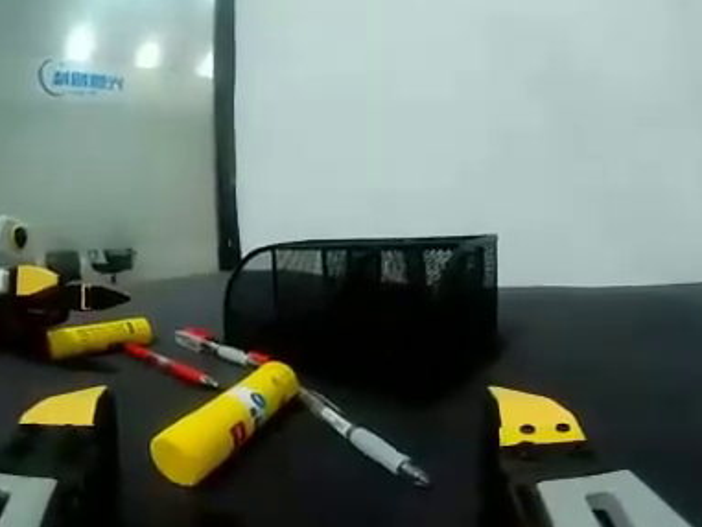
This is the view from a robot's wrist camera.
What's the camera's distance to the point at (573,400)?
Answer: Somewhere near 205 millimetres.
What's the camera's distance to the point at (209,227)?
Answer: Somewhere near 1071 millimetres.
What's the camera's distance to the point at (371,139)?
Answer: Somewhere near 752 millimetres.
